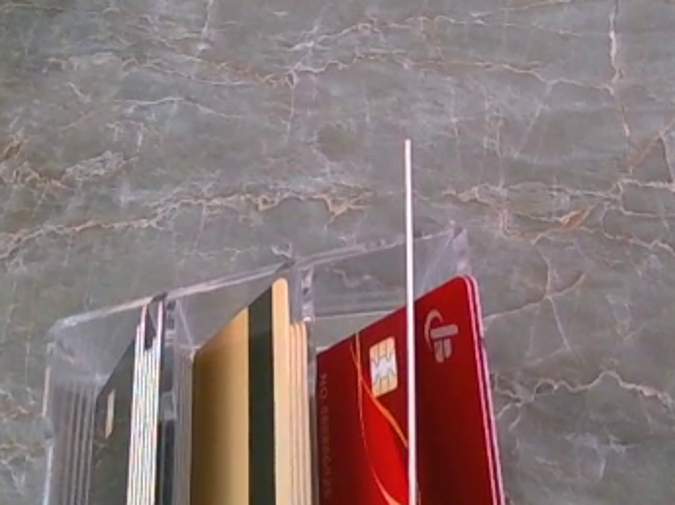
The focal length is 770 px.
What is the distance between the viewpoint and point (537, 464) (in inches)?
7.31

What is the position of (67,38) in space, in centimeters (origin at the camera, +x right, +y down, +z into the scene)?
(-9.7, -7.7, 29.3)

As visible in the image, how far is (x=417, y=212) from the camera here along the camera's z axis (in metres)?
0.225

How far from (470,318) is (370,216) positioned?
0.097 meters

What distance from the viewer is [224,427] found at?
6.30 inches

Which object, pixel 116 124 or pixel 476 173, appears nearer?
pixel 476 173

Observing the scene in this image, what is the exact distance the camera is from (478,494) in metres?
0.124

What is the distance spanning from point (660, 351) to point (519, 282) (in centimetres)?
4.2

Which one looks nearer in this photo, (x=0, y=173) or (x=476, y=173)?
(x=476, y=173)

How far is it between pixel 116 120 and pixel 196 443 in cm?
14.3

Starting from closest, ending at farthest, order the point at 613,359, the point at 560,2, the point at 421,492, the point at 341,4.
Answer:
the point at 421,492, the point at 613,359, the point at 560,2, the point at 341,4

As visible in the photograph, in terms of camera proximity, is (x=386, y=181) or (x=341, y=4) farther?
(x=341, y=4)

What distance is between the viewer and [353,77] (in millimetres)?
252

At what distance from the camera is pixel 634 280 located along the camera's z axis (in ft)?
0.652

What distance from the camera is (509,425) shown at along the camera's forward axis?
192 mm

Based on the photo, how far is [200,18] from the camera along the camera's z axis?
28.1 cm

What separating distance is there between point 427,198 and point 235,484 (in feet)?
0.352

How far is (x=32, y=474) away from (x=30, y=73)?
0.146m

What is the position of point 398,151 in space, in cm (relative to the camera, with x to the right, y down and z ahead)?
(1.9, -3.1, 23.6)

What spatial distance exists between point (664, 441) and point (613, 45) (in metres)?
0.122

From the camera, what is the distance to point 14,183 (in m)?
0.270

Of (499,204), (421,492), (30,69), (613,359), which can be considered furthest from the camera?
(30,69)

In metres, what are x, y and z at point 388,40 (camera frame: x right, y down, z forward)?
(0.017, -0.069, 0.255)
